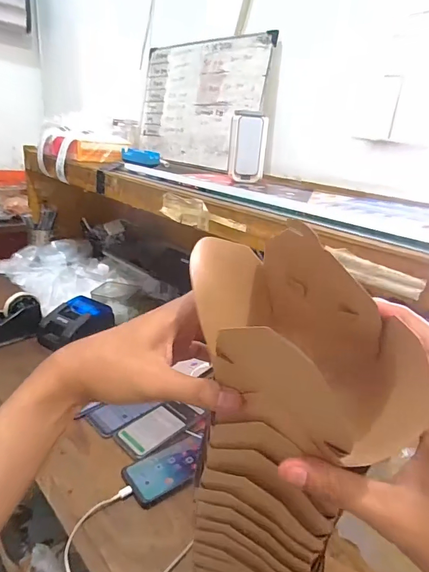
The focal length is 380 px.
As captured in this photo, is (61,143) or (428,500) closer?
(428,500)

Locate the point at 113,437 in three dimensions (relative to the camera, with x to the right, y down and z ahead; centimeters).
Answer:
(-17.7, 26.6, 66.6)

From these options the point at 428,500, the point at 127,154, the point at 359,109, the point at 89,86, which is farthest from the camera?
the point at 89,86

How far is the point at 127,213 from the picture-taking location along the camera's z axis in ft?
5.190

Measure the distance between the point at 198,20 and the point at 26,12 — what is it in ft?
3.259

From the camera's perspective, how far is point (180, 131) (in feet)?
4.427

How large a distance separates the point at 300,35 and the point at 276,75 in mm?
112

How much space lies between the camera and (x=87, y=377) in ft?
0.858

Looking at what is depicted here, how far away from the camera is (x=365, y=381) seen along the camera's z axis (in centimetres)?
26.3

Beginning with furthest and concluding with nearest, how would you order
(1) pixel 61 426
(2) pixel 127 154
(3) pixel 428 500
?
(2) pixel 127 154 > (1) pixel 61 426 > (3) pixel 428 500

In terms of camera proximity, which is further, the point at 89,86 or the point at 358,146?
the point at 89,86

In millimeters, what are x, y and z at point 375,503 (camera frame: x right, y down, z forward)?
(85, 115, 201)

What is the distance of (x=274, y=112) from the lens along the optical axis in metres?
1.148

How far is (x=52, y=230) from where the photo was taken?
142.9cm

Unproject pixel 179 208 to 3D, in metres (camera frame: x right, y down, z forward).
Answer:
(-0.073, -0.162, 0.787)

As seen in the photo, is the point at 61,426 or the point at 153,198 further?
the point at 153,198

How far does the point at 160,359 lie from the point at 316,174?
1.002m

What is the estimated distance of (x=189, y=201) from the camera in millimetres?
766

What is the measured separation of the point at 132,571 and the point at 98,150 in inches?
41.45

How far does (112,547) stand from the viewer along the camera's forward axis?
1.612 feet

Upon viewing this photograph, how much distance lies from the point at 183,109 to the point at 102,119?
0.927 ft

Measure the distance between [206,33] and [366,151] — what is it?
3.400ft

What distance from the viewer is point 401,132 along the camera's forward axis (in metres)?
0.935
